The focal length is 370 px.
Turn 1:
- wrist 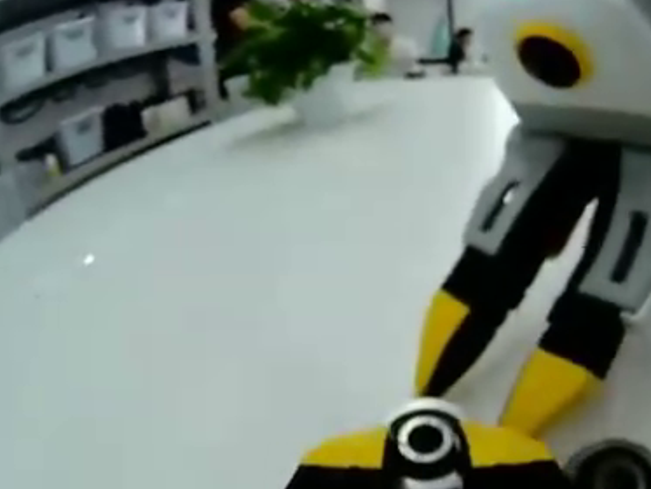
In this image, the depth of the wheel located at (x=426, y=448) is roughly one hundred thirteen millimetres.
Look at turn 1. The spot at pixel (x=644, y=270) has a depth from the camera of eighty-two millimetres.
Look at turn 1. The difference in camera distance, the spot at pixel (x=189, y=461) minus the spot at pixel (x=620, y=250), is fifty-three millimetres.
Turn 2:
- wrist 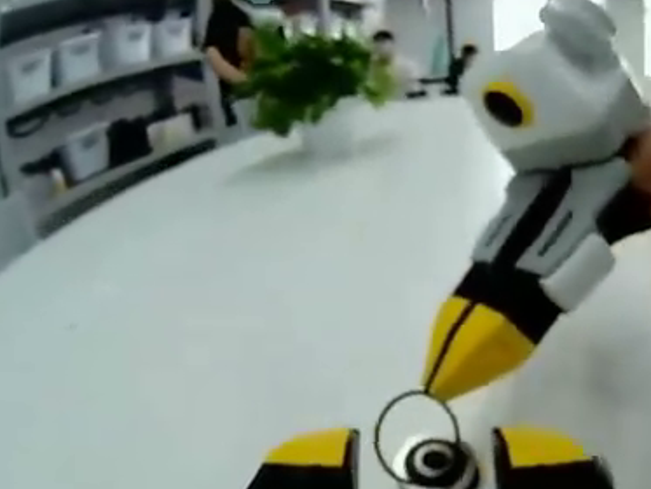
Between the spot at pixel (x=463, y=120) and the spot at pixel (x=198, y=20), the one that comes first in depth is the spot at pixel (x=463, y=120).
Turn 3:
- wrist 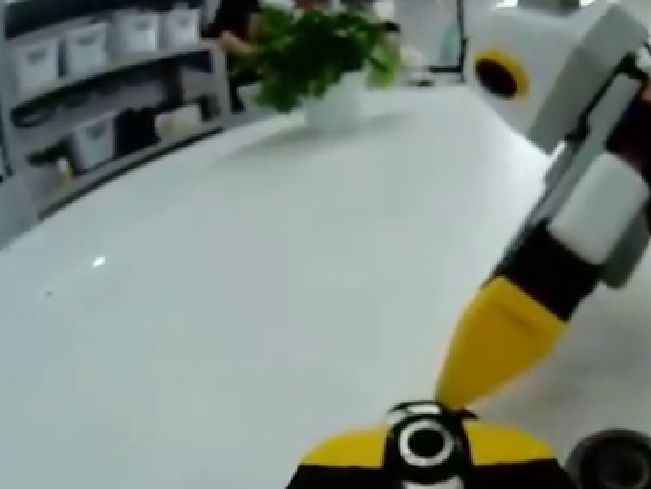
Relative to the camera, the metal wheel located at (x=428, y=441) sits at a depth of one hundred thirteen millimetres.
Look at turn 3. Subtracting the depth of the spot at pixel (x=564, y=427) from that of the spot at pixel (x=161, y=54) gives one thousand seven hundred thirty-four millimetres.
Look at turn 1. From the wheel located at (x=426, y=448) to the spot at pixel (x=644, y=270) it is ninety-six millimetres.
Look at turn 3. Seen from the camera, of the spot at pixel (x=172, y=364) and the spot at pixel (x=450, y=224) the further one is the spot at pixel (x=450, y=224).
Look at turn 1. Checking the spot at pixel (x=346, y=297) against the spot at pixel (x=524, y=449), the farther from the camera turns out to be the spot at pixel (x=346, y=297).
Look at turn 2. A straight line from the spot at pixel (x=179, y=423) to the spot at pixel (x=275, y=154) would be eight hundred six millimetres long.
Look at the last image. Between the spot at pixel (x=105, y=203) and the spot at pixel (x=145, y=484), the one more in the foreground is the spot at pixel (x=145, y=484).
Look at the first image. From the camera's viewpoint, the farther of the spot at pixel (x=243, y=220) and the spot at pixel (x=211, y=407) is the spot at pixel (x=243, y=220).
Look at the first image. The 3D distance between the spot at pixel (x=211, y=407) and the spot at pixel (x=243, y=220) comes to two hundred thirty-two millimetres.
